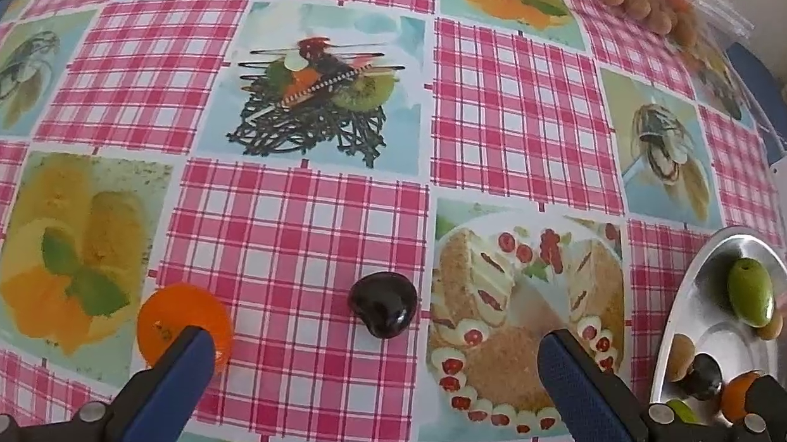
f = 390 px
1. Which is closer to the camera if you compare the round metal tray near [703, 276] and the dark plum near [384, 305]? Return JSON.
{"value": "dark plum"}
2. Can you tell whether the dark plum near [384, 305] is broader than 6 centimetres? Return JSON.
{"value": false}
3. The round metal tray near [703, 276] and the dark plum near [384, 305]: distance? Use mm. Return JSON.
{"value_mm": 207}
